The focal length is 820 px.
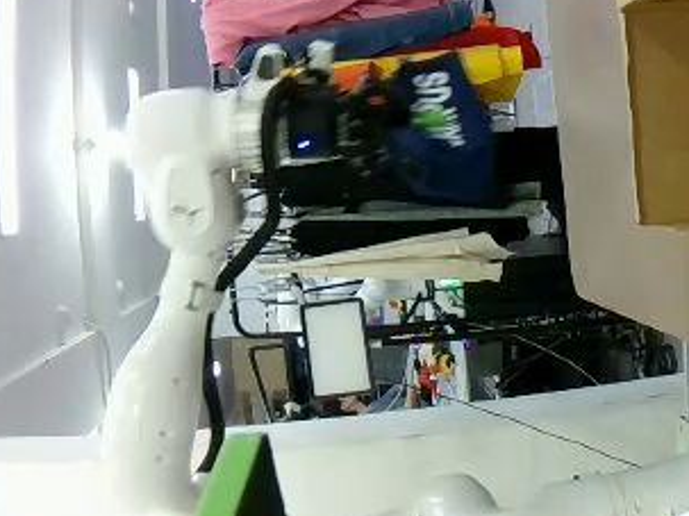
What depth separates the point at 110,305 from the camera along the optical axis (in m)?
4.689

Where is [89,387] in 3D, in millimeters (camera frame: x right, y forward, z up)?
(-1338, 4159, -677)

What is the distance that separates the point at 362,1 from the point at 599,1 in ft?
4.504

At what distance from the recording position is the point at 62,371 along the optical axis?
379.9cm

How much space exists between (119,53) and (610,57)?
15.839ft

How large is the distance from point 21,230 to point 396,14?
2.144 m

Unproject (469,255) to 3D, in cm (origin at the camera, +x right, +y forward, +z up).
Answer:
(32.0, 210.9, 0.5)

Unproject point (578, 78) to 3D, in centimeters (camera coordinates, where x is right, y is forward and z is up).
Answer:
(29.1, 99.1, 22.6)

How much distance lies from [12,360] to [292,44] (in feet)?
6.425

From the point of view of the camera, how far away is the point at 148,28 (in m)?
5.895

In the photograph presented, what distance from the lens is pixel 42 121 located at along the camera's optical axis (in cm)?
380.9

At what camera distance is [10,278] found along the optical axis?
3337 mm

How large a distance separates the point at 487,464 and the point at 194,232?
109.2cm

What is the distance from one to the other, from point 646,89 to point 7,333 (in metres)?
3.136

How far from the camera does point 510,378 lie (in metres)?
3.373

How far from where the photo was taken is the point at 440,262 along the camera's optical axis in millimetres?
2115

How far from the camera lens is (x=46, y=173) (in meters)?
3.872

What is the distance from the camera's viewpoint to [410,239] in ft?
6.974
